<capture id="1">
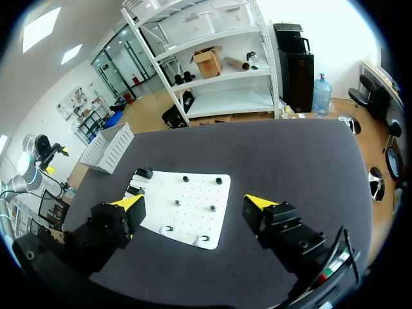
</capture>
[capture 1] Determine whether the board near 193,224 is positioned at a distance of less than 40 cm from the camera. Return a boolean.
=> True
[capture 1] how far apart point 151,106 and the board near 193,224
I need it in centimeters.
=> 315.4 cm
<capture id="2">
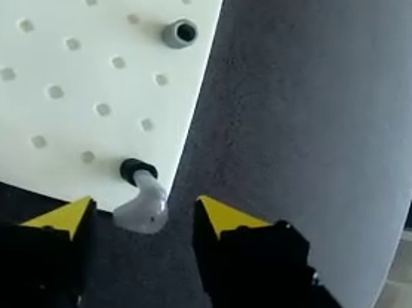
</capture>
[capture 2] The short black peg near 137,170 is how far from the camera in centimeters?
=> 11.9 cm
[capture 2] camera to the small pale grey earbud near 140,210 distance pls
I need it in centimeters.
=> 9.6 cm
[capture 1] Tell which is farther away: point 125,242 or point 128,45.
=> Point 128,45
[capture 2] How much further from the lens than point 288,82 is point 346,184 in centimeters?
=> 5.3 cm
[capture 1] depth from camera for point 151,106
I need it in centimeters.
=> 295.9 cm
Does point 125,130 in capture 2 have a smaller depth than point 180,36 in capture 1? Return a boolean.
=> True
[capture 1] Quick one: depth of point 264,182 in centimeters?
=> 24.7 cm
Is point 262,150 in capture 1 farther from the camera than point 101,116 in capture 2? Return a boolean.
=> True
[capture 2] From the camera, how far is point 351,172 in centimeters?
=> 24.2 cm
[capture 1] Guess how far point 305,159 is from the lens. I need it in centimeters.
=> 23.4 cm
